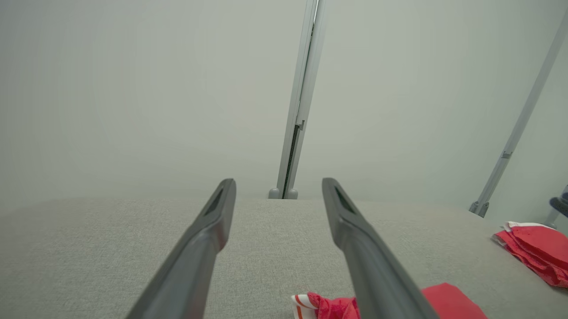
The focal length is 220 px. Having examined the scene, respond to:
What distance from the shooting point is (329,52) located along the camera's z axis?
2.223 feet

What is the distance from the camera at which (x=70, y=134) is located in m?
0.606

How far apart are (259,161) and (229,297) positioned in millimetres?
556

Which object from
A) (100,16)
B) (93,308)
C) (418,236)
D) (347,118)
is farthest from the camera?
(347,118)

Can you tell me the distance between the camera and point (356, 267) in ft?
0.226

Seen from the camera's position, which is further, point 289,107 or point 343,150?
point 343,150

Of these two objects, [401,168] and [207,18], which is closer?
[207,18]

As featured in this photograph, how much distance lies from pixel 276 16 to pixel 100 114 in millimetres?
575

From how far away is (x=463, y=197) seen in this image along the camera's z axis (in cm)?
104.7

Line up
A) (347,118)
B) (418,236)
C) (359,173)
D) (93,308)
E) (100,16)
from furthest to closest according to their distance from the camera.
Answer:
1. (359,173)
2. (347,118)
3. (100,16)
4. (418,236)
5. (93,308)

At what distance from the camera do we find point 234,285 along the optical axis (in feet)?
0.823

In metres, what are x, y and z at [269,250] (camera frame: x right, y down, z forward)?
(-0.023, 0.117, 0.313)

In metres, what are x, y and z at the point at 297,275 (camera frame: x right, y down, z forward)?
(0.015, 0.135, 0.278)

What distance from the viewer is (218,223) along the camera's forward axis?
0.078m

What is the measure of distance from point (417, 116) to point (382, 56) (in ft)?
0.908

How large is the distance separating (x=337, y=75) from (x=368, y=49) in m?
0.128

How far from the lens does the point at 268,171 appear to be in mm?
786

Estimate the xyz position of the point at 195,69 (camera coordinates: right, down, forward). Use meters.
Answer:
(-0.259, -0.287, 0.617)

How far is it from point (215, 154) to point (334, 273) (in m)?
0.557

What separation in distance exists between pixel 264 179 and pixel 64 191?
0.642 m

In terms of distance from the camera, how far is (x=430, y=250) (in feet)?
1.213

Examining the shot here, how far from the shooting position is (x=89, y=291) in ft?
0.714

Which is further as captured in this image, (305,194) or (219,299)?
(305,194)
